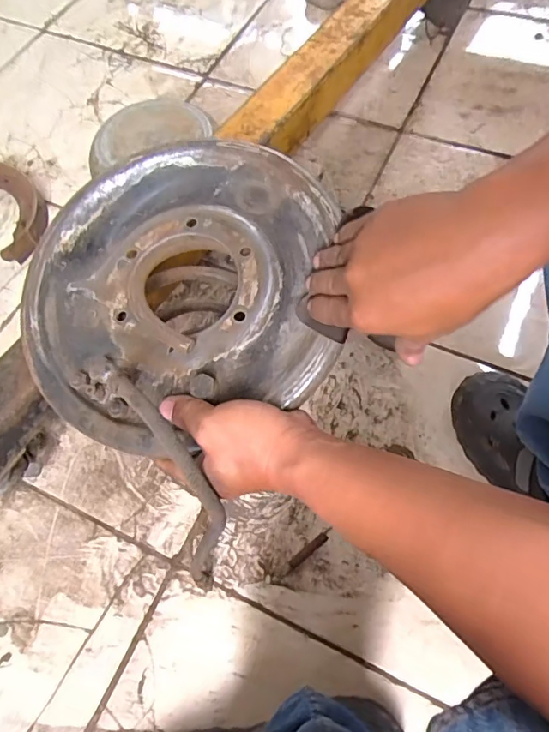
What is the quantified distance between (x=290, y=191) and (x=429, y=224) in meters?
0.182

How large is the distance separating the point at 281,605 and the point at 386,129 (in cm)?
78.7

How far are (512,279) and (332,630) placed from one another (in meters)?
0.456

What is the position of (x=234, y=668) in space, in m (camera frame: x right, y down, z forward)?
(-0.043, 0.326, 0.541)

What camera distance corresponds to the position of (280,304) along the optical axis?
398 mm

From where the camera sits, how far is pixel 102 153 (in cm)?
70.3

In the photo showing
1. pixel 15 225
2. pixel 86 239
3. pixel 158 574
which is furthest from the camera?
pixel 15 225

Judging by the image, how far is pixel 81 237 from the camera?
438mm

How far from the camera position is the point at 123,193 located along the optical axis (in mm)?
442

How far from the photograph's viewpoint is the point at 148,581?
0.580 meters

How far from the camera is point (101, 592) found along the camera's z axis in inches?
22.63

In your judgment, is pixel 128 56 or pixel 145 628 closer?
pixel 145 628

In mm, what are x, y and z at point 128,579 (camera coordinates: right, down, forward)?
(-169, 248, 581)

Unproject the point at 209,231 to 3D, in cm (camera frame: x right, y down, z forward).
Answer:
(-5.4, -11.2, 41.8)

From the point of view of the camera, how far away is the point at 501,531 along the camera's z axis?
0.752 ft

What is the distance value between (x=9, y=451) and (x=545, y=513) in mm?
503

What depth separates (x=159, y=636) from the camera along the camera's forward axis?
1.821 ft

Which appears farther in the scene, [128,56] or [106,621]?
[128,56]

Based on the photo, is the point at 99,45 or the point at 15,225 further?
the point at 99,45

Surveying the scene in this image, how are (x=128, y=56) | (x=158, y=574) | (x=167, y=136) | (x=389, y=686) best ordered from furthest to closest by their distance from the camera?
(x=128, y=56) > (x=167, y=136) > (x=158, y=574) > (x=389, y=686)

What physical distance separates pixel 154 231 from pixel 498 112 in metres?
0.787

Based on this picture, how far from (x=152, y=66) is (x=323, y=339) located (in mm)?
888

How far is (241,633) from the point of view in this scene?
55.5cm
